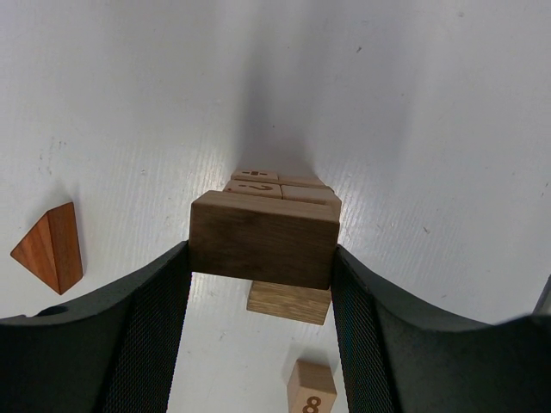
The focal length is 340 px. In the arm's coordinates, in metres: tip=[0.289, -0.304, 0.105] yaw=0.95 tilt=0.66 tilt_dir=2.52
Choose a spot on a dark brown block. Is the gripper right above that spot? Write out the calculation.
Dark brown block: at (263, 238)
Going straight down, the gripper lands at: (260, 248)
Error right in the picture ~ 0.001 m
Error up in the picture ~ 0.008 m
Picture right, in the arm's axes = (cos(yaw), sin(yaw)) = (cos(0.95), sin(0.95)) = (0.582, 0.813)
Picture up, in the arm's axes = (-sin(yaw), cos(yaw)) = (-0.813, 0.582)
Move = error right * picture right + error up * picture up = 0.001 * (0.582, 0.813) + 0.008 * (-0.813, 0.582) = (-0.006, 0.005) m
New position = tip + move = (0.289, -0.304) + (-0.006, 0.005) = (0.283, -0.299) m
Distance to move = sqrt((-0.006)**2 + 0.005**2) = 0.008 m
Lined up (within 0.02 m)? 0.008 < 0.02, so yes
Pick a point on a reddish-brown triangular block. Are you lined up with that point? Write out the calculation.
Reddish-brown triangular block: at (50, 248)
Going straight down, the gripper lands at: (260, 248)
Error right in the picture ~ -0.142 m
Error up in the picture ~ -0.024 m
Picture right, in the arm's axes = (cos(yaw), sin(yaw)) = (cos(0.95), sin(0.95)) = (0.582, 0.813)
Picture up, in the arm's axes = (-sin(yaw), cos(yaw)) = (-0.813, 0.582)
Move = error right * picture right + error up * picture up = -0.142 * (0.582, 0.813) + (-0.024) * (-0.813, 0.582) = (-0.063, -0.129) m
New position = tip + move = (0.289, -0.304) + (-0.063, -0.129) = (0.226, -0.433) m
Distance to move = sqrt((-0.063)**2 + (-0.129)**2) = 0.144 m
Lined up (within 0.02 m)? 0.144 >= 0.02, so no
